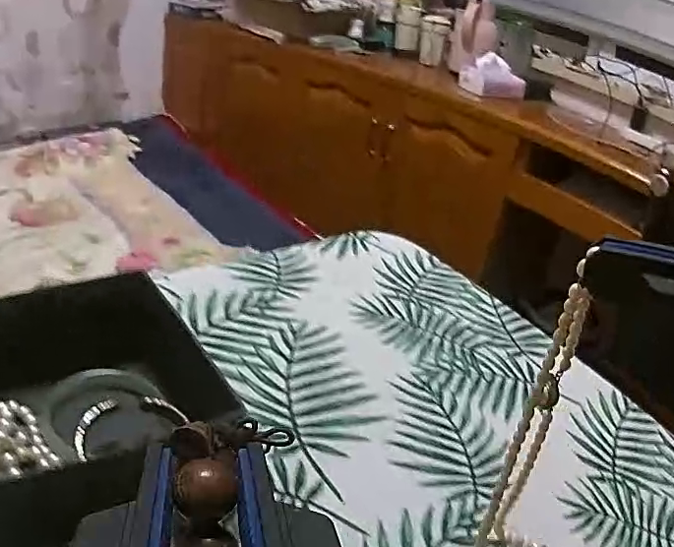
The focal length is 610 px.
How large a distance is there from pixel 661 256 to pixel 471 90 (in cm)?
139.2

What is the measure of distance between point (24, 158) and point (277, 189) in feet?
2.917

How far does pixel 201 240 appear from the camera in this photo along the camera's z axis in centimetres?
107.6

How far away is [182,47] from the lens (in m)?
2.143

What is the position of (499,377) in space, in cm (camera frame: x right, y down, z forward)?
(11.6, 7.0, 41.1)

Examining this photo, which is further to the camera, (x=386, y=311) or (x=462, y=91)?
(x=462, y=91)

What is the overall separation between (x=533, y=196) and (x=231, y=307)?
1.079 m

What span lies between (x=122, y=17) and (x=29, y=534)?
2186 millimetres

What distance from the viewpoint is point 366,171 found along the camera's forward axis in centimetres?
167.8

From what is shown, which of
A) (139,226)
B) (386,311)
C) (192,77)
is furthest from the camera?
(192,77)

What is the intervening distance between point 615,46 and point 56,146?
5.087 ft

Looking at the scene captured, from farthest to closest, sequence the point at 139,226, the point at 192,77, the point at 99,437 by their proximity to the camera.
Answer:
the point at 192,77, the point at 139,226, the point at 99,437

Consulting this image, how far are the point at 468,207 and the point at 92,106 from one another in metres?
1.437

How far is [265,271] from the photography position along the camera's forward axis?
0.458m

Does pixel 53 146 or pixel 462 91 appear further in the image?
pixel 462 91

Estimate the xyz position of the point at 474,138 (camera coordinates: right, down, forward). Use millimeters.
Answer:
(339, -322, 1410)

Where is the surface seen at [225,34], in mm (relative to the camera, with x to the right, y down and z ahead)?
(-352, -826, 1953)

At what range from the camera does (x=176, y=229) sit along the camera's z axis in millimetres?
1108

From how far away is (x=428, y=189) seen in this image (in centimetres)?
153.8

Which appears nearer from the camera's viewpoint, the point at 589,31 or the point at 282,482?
the point at 282,482

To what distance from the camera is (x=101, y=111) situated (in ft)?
6.898

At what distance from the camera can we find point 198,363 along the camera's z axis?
288 millimetres

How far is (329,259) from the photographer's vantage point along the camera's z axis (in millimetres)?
498
